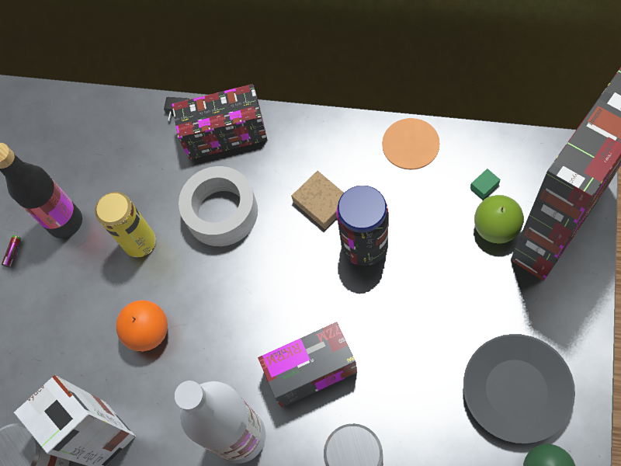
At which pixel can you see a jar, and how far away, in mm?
(363, 224), 1040 mm

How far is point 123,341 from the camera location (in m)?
1.105

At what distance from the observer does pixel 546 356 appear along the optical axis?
3.530ft

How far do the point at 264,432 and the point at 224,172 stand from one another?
0.398 m

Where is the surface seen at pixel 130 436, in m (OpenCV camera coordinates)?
(-0.253, 0.285, 1.083)

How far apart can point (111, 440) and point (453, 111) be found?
2.871 ft

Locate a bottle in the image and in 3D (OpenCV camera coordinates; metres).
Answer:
(39, 195), at (-0.388, -0.054, 1.108)

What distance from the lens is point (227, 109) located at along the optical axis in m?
1.210

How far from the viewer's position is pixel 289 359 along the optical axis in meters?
1.053

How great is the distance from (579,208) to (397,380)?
36.2 centimetres

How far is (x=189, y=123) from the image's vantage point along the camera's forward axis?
1.207 metres

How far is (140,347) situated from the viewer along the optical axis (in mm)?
1105

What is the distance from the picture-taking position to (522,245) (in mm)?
1080

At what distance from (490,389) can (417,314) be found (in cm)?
14.8

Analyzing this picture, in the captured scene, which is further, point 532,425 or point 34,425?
point 532,425

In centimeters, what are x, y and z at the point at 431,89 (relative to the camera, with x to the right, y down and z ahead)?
(22.6, -26.6, 143.6)

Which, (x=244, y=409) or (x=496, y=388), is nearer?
(x=244, y=409)

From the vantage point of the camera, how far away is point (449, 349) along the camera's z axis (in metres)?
1.108

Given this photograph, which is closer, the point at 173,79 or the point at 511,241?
the point at 511,241
